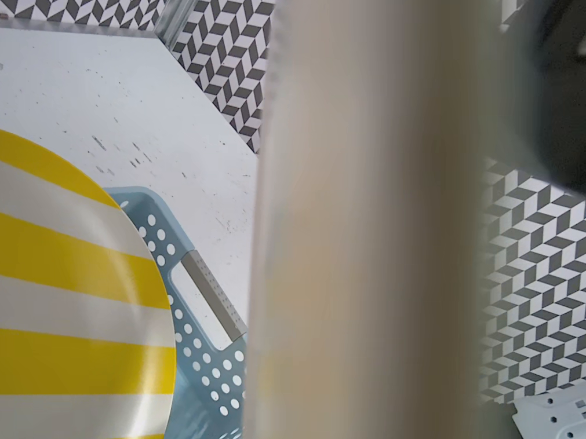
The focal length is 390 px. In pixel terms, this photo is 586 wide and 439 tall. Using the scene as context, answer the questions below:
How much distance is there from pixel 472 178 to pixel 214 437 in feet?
1.040

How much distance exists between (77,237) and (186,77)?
1.917ft

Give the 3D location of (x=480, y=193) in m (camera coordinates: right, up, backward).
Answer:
(0.029, 0.003, -0.071)

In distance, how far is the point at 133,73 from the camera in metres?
0.605

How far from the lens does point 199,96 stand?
732 millimetres

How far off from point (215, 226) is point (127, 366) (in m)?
0.322

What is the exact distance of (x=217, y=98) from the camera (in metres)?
0.752

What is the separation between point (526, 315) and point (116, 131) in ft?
2.302

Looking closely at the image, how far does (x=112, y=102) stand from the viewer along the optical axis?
1.723 ft

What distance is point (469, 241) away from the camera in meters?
0.069

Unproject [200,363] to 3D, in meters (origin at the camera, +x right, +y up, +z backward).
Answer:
(-0.082, -0.120, -0.323)

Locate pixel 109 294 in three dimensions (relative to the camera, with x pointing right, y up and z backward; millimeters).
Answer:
(-112, -43, -219)

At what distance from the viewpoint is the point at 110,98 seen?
52.7cm

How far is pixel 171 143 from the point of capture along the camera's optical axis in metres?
0.570

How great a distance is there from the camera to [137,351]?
0.724 feet

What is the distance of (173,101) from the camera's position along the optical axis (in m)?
0.648

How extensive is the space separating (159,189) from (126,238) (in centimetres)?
24.9

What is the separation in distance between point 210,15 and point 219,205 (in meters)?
0.344
